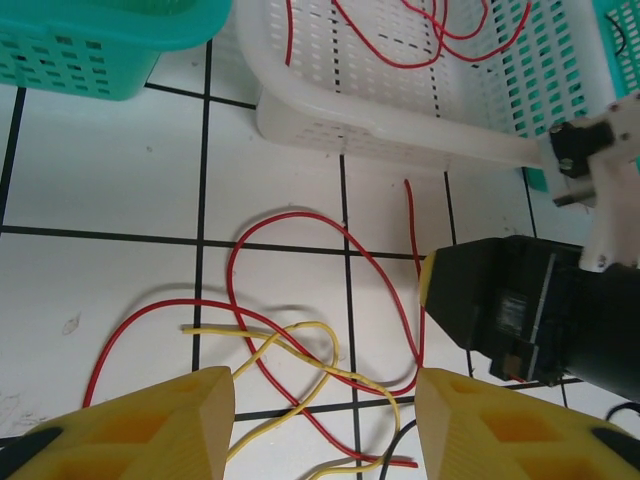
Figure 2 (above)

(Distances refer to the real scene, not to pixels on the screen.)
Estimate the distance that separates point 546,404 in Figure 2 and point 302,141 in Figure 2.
8.4 inches
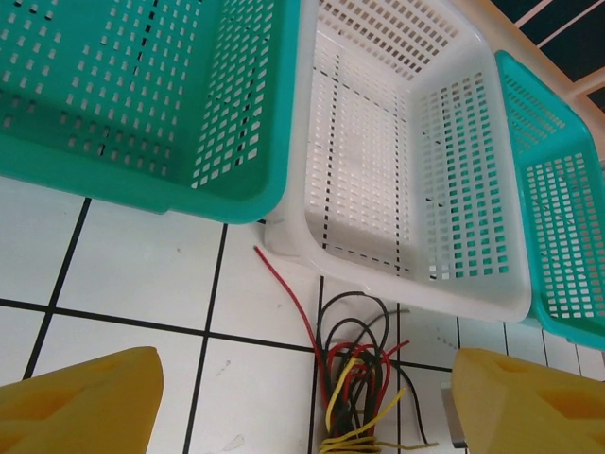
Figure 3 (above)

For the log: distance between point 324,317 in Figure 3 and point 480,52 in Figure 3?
14.4 inches
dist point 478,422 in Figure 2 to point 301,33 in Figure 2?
12.1 inches
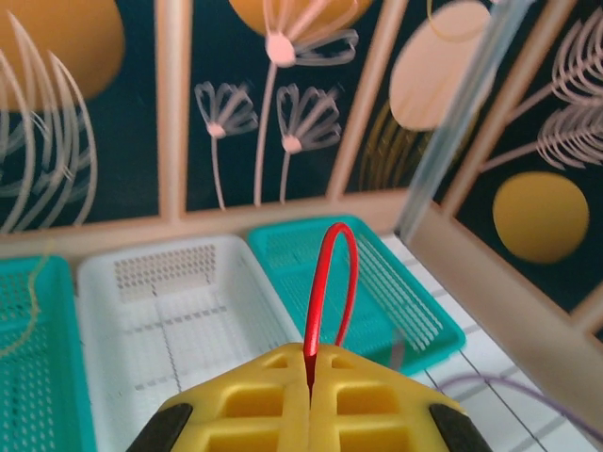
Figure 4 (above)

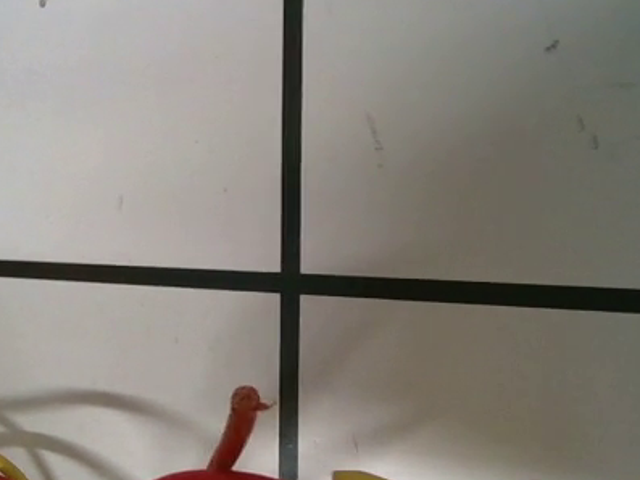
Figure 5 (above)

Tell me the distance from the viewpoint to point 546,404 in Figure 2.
2.8 inches
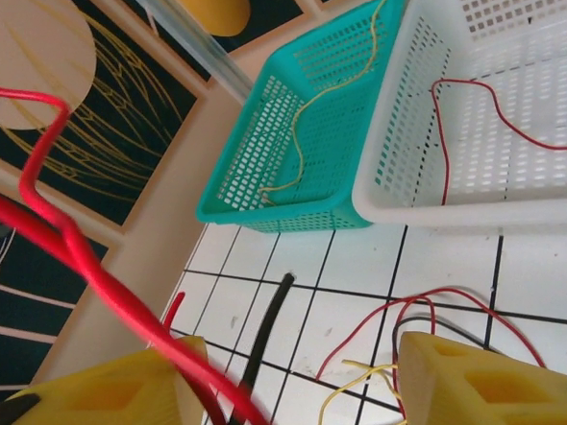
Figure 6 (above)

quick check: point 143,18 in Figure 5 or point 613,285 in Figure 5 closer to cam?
point 613,285 in Figure 5
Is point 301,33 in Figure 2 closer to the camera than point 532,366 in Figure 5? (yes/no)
no
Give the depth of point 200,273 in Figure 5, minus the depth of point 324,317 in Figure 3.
-8.2 inches
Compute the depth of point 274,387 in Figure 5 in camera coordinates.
4.8 inches
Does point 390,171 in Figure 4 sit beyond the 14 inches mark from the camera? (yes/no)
yes
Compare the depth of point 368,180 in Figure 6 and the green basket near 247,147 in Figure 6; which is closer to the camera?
point 368,180 in Figure 6
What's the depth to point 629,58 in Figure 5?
4.1 inches
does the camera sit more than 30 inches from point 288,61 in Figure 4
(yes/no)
no
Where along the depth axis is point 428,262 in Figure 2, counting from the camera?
9.0 inches
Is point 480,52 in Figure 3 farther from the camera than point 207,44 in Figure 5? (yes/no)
yes
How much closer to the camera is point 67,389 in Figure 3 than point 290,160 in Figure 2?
8.1 inches
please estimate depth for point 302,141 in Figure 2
10.0 inches
